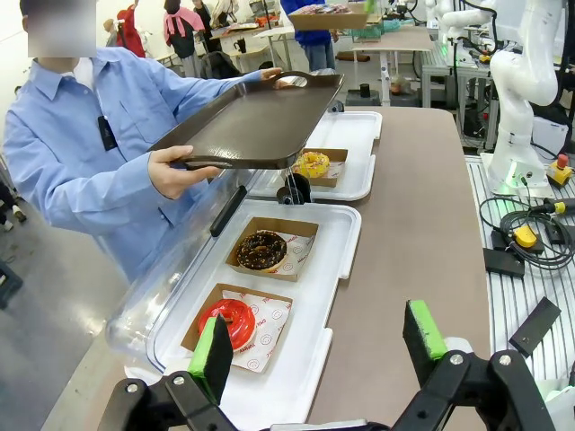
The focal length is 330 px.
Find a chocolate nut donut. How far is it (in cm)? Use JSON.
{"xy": [262, 251], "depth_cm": 58.8}
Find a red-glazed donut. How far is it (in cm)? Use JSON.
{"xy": [238, 314], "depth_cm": 48.6}
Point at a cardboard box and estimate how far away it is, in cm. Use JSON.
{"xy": [304, 229], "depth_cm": 63.0}
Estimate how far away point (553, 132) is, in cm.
163.6
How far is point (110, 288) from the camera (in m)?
1.884
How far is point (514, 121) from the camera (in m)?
0.733
